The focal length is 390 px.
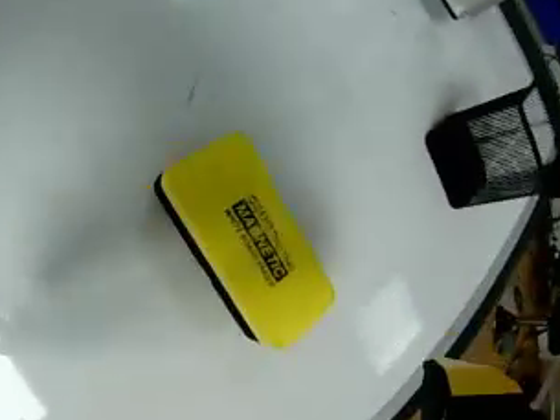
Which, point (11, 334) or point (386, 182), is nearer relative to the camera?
point (11, 334)

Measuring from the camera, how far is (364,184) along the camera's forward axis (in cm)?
26.8

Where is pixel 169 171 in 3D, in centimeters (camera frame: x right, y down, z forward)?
(-5.2, -1.8, 17.8)

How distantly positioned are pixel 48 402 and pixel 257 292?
0.403ft

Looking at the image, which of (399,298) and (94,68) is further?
(399,298)

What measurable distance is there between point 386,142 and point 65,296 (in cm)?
24.0

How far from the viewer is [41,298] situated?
0.158 meters

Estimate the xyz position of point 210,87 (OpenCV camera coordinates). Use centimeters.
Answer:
(-3.9, -7.2, 21.6)

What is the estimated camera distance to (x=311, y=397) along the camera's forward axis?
0.752 feet

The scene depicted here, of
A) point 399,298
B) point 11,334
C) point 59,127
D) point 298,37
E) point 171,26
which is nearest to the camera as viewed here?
point 11,334

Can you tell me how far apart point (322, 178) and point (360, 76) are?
95 millimetres

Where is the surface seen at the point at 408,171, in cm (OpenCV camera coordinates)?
(10.2, -2.9, 29.4)

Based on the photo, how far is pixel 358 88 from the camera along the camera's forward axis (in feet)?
0.911

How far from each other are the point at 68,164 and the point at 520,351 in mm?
2517

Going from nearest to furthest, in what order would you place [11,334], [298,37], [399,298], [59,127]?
[11,334] < [59,127] < [298,37] < [399,298]

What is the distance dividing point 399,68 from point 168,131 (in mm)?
212

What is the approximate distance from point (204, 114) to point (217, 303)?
10.6 centimetres

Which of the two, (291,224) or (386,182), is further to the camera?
(386,182)

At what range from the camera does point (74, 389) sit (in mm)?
160

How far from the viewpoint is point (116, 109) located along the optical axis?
0.187 metres

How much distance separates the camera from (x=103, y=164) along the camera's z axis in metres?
0.181

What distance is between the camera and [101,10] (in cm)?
18.7

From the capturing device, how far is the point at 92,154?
17.9 cm
